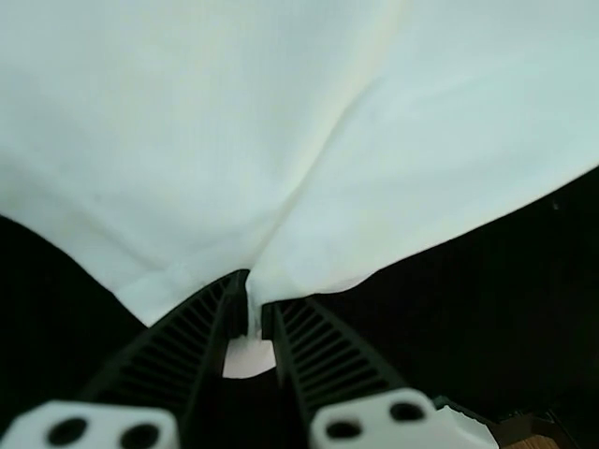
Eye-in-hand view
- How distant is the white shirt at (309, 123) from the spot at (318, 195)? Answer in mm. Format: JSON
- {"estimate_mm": 26}
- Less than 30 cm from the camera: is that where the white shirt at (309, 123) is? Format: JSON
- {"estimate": true}
